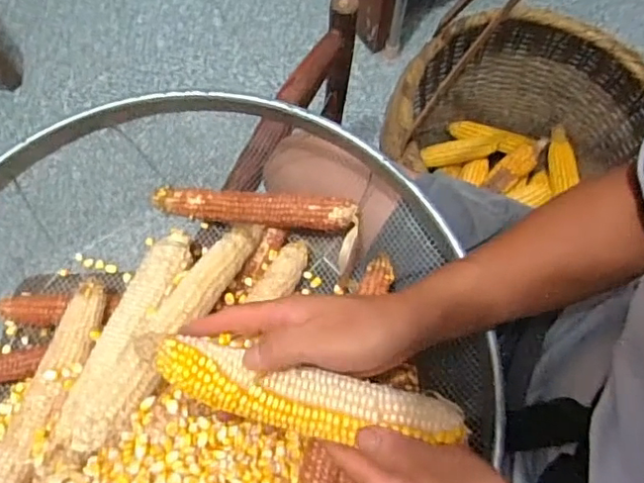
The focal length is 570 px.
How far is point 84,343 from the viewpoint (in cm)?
49.6

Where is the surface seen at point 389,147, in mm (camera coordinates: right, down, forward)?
(87, -121, 739)

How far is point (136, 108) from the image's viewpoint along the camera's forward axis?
1.681 ft

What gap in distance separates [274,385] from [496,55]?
713mm

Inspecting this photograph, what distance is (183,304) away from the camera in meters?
0.489

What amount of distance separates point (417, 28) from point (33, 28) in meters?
0.771

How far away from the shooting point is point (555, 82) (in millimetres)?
906

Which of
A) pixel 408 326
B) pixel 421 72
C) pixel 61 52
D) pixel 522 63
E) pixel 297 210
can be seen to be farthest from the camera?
pixel 61 52

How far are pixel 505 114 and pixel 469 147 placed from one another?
9.1 cm

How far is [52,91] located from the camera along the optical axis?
42.60 inches

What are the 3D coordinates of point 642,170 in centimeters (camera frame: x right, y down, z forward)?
(22.1, -4.9, 39.1)

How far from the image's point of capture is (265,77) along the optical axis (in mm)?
1102

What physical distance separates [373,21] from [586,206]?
77.0cm

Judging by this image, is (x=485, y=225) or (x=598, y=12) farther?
(x=598, y=12)

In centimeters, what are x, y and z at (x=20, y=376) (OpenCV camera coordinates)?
(-27.7, 12.4, 52.4)

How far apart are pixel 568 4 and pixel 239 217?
0.986m

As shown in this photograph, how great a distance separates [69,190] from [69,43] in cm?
31.5

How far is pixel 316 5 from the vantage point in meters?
1.172

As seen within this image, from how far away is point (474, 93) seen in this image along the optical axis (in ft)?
3.144

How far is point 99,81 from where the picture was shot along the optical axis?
1.077 m

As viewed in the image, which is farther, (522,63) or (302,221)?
(522,63)

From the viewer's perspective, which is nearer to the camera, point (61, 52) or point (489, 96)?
point (489, 96)

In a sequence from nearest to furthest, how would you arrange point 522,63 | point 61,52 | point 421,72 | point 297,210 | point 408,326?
1. point 408,326
2. point 297,210
3. point 421,72
4. point 522,63
5. point 61,52
